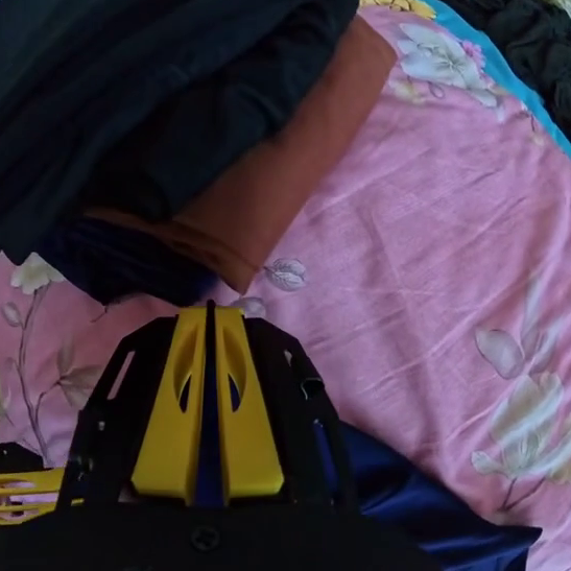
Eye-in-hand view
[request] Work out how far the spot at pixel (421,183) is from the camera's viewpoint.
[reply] About 22.5 cm.
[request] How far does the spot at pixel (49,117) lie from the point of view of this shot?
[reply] 8.8 cm or so.
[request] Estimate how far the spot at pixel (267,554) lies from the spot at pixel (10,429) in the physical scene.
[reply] Straight line: 33.6 cm.
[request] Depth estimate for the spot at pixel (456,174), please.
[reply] Depth: 22.8 cm.
